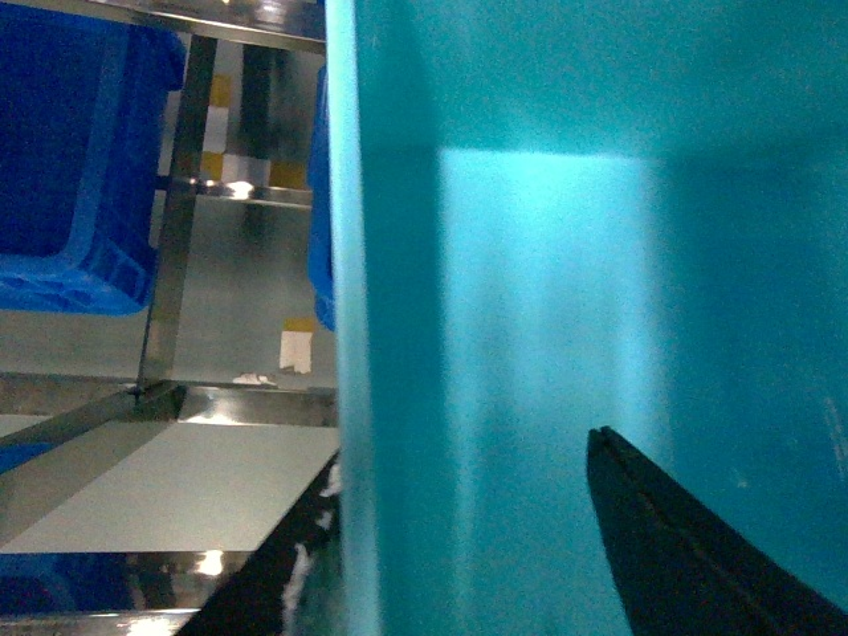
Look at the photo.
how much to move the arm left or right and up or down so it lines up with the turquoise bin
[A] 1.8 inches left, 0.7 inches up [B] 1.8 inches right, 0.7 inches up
B
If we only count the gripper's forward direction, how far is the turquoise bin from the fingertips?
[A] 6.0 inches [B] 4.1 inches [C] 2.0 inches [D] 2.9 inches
B
